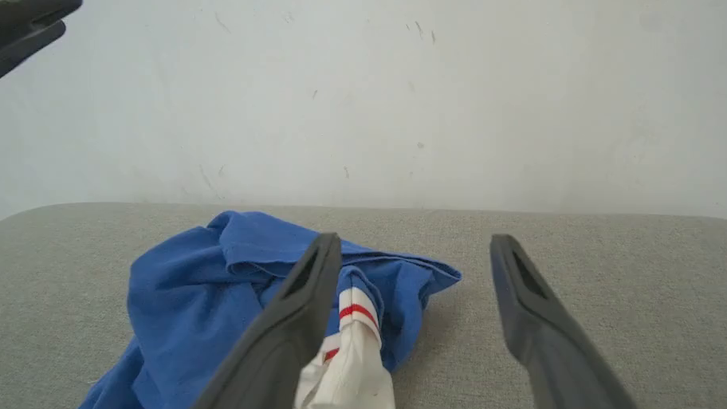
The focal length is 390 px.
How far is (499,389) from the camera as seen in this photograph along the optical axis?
0.262 meters

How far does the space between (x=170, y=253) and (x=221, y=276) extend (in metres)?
0.035

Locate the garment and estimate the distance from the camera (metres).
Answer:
[211, 299], 0.271 metres

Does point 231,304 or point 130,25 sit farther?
point 130,25

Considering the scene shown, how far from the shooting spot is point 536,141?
1.729ft

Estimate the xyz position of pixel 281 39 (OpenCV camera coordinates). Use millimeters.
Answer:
(-113, -230, 562)

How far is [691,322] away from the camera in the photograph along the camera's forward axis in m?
0.285

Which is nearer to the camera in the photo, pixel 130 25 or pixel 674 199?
pixel 674 199

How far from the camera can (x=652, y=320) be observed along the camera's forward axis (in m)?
0.291

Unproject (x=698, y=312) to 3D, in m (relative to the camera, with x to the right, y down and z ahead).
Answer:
(0.275, 0.091, 0.291)

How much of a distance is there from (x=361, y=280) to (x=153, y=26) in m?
0.560

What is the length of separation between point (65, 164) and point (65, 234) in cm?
34.7

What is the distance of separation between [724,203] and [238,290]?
24.54 inches

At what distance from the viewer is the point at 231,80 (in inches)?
24.37

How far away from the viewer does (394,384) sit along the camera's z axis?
0.909ft

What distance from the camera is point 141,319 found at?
256 mm

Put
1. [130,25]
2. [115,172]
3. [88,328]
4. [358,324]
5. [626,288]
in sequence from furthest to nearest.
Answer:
[115,172]
[130,25]
[88,328]
[626,288]
[358,324]

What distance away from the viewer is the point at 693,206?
0.501 metres
